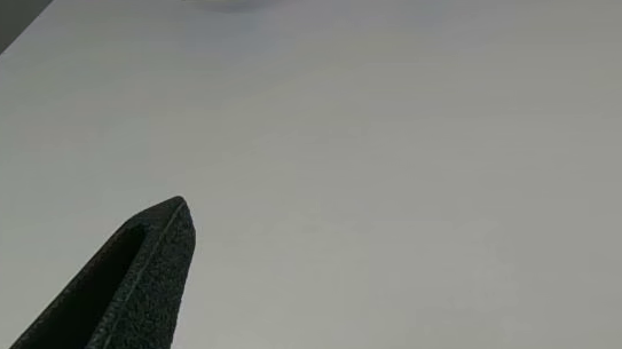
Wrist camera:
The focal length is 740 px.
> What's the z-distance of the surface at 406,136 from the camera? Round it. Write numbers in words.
Thirty-eight centimetres
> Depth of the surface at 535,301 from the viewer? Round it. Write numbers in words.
Twenty-eight centimetres
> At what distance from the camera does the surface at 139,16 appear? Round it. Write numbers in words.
Fifty-four centimetres
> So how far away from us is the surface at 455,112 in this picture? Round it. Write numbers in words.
Forty centimetres
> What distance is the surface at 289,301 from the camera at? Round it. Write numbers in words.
Thirty centimetres
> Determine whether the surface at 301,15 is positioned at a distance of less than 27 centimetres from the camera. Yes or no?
No
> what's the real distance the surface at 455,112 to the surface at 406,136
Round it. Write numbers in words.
Three centimetres
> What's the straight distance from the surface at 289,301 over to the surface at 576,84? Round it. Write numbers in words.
Twenty-two centimetres
